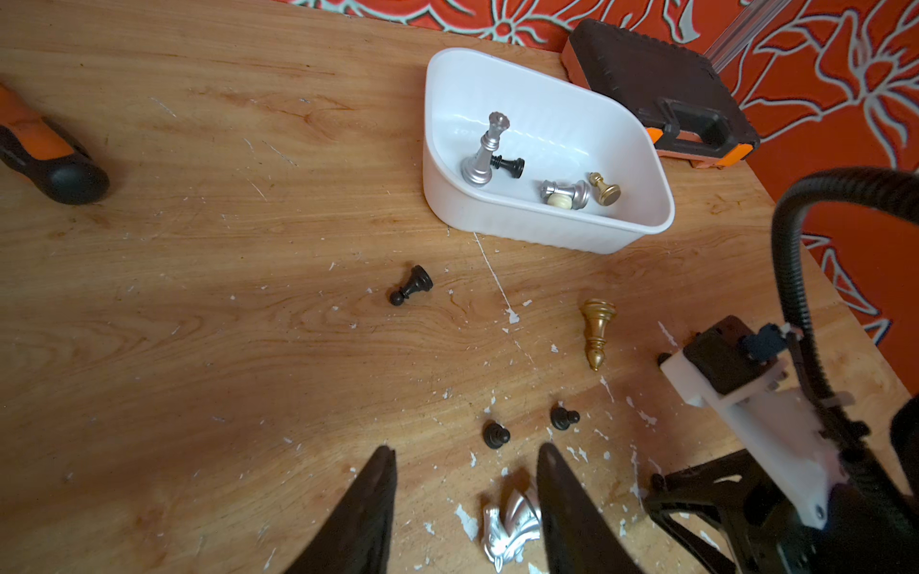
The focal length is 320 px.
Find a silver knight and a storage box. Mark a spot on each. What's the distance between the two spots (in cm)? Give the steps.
Silver knight: pixel (512, 522), depth ≈ 19.9 cm
Storage box: pixel (537, 231), depth ≈ 28.5 cm
Difference in the image plane ≈ 18.3 cm
Depth difference = 28.5 - 19.9 = 8.6 cm
Distance = sqrt(difference in the image plane^2 + depth difference^2) = sqrt(18.3^2 + 8.6^2) = 20.2 cm
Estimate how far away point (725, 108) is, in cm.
46.6
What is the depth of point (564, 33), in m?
0.501
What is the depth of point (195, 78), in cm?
27.0
